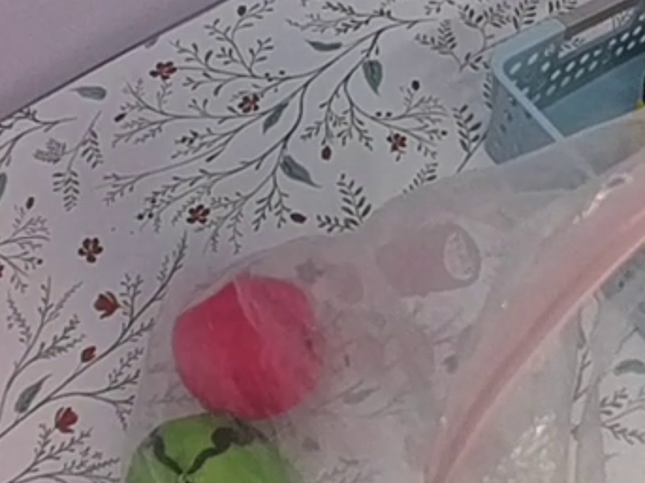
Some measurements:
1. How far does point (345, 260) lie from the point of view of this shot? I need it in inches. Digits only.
15.1
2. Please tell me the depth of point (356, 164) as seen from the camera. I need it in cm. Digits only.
41.4
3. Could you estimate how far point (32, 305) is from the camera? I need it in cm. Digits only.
38.1
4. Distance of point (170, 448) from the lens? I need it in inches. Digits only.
11.7
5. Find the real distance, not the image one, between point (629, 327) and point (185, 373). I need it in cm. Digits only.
25.9
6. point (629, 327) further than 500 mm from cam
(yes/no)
No.
